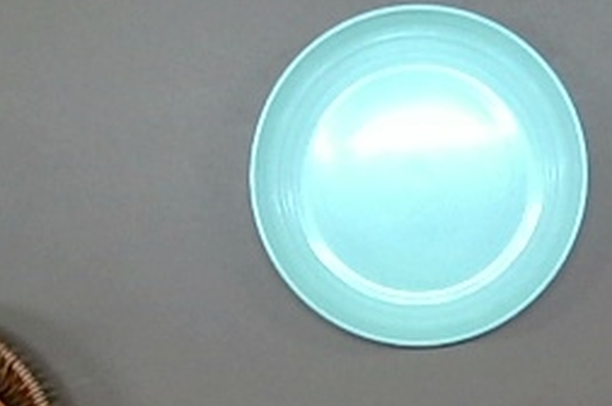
Let me know whether the plate seen at <419, 160> exceeds 47 centimetres in width. (yes/no) No
